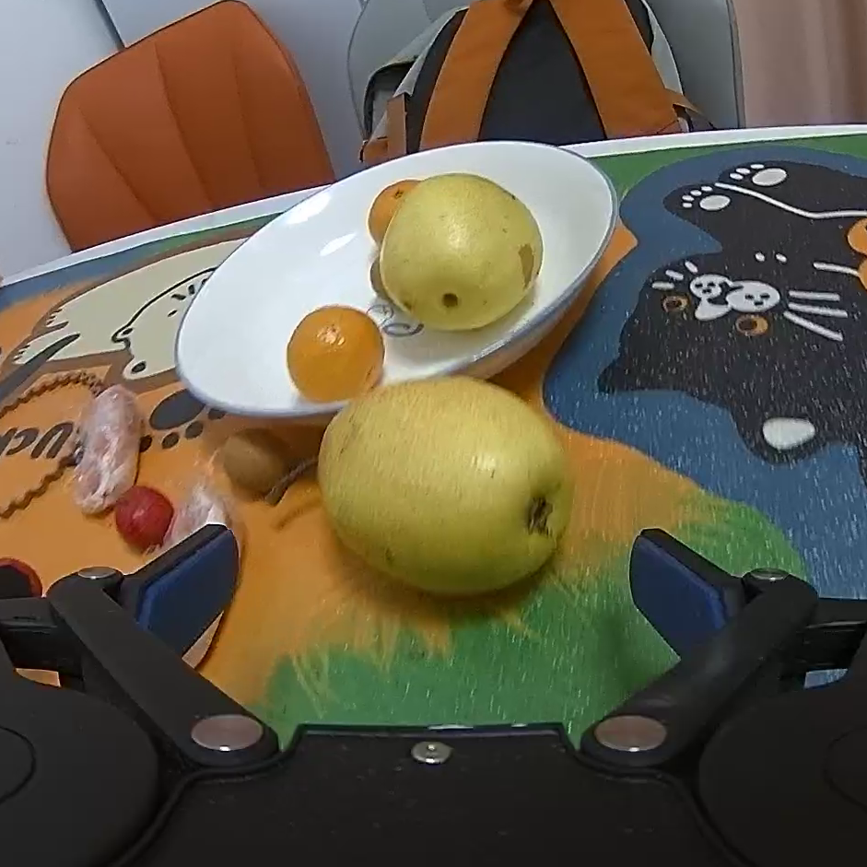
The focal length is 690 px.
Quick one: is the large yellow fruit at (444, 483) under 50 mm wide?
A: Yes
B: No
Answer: B: No
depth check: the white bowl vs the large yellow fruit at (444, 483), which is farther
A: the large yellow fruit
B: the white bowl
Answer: B: the white bowl
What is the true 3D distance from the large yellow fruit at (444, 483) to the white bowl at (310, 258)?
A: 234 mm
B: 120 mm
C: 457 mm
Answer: A: 234 mm
